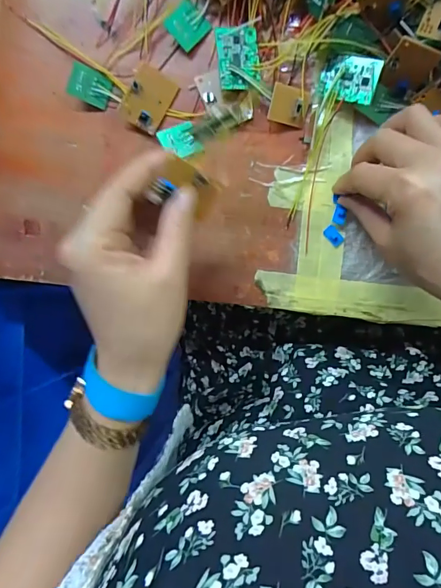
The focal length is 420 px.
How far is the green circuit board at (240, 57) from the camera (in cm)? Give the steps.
Edge pixels: (234, 26), (240, 90)
Actual size ≈ 4.8 cm
Apparent size = √((240 − 234)² + (90 − 26)²) = 64 px
Distance = focal length × actual size / apparent size = 420 × 4.8 / 64 = 31.5 cm
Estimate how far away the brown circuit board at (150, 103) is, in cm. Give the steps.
Edge pixels: (160, 71), (131, 124)
Actual size ≈ 4.7 cm
Apparent size = √((160 − 131)² + (124 − 71)²) = 60 px
Distance = focal length × actual size / apparent size = 420 × 4.7 / 60 = 32.9 cm
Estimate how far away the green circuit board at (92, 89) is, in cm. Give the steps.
Edge pixels: (68, 78), (110, 99)
Actual size ≈ 3.7 cm
Apparent size = √((110 − 68)² + (99 − 78)²) = 47 px
Distance = focal length × actual size / apparent size = 420 × 3.7 / 47 = 33.1 cm
